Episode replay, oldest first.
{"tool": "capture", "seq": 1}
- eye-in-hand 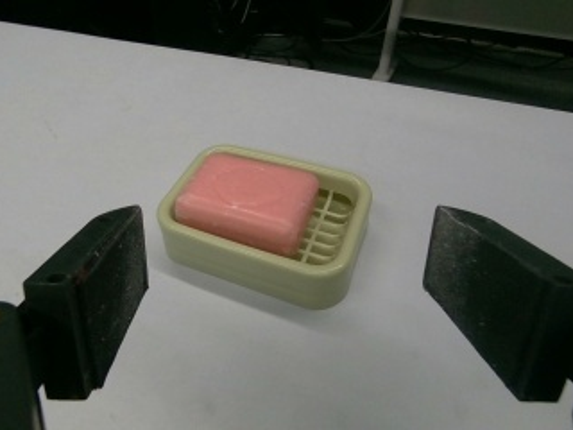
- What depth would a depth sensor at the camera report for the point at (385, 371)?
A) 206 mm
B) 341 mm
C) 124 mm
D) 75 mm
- A) 206 mm
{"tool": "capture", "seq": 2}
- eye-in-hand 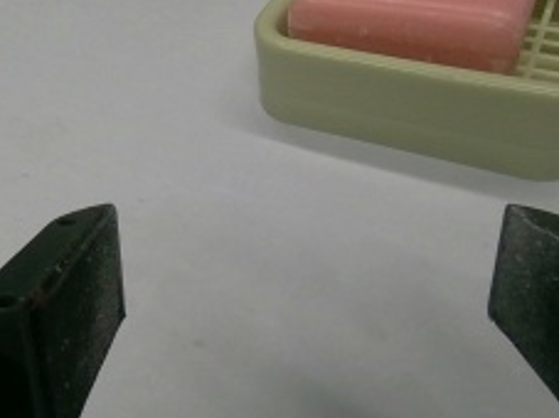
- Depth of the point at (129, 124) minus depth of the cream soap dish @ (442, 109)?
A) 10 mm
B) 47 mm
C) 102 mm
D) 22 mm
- B) 47 mm
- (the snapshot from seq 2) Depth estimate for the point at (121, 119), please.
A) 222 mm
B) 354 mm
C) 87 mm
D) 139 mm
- A) 222 mm
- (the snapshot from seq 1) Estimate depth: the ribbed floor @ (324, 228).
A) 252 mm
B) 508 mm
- A) 252 mm
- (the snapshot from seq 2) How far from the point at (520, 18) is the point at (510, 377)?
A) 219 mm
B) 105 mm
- B) 105 mm
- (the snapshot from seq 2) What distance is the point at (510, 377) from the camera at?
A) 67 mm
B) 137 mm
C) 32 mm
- B) 137 mm
